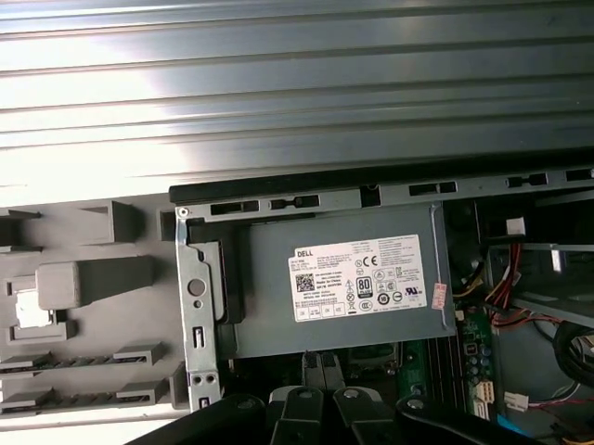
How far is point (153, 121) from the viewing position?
377 millimetres

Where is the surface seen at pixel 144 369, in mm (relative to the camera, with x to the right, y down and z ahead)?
(-151, 140, 359)

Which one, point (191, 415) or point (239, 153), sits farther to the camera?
point (239, 153)

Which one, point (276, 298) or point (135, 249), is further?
point (135, 249)

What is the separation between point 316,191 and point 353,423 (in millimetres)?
132

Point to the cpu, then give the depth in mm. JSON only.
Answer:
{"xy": [30, 316], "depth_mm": 348}

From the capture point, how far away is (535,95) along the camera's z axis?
38.2 cm

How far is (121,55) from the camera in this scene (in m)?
0.379

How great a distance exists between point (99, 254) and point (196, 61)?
8.68 inches

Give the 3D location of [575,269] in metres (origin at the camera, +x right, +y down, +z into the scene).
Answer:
(0.277, 0.042, 0.361)

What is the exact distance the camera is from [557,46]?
38.4 cm

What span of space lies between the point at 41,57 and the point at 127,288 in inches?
10.61

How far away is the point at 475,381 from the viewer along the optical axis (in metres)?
0.340

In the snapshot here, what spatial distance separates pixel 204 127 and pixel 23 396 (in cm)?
31.3

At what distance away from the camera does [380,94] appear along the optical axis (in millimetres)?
380

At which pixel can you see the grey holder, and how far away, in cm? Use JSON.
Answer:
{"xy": [83, 278], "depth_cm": 23.0}

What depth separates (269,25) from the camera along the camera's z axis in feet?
1.253

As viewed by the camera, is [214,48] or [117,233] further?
[214,48]

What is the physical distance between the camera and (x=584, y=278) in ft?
1.179
